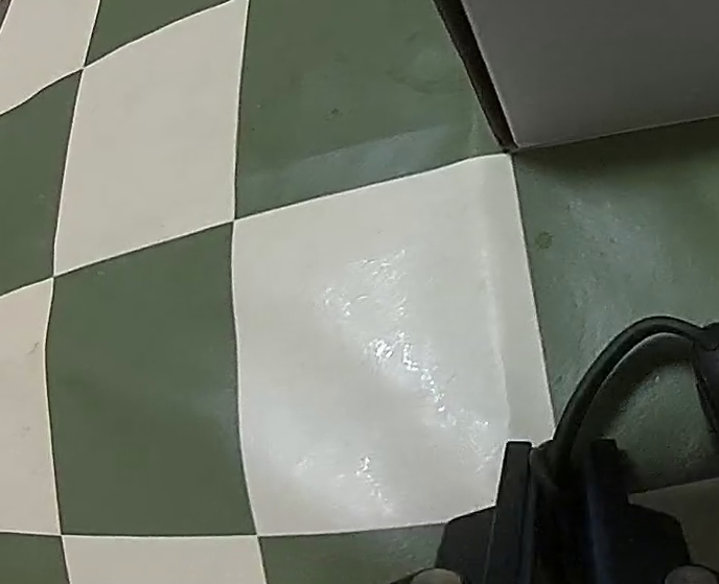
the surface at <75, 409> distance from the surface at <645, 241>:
6.5 inches
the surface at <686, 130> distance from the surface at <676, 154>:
0.3 inches
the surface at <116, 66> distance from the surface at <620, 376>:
7.6 inches
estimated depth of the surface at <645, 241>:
5.0 inches
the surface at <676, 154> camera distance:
5.1 inches
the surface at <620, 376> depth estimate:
4.8 inches
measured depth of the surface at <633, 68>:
4.3 inches
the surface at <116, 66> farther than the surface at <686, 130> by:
3.2 inches
